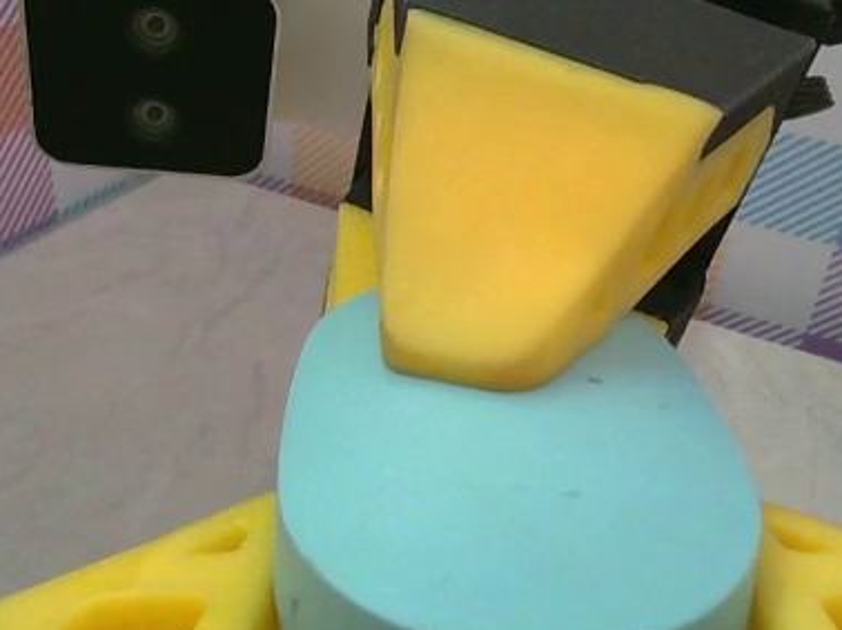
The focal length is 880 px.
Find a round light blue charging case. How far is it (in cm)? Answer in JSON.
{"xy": [517, 568], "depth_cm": 6.0}
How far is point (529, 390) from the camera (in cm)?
7.8
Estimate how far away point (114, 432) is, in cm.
53.3
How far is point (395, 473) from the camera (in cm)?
6.6
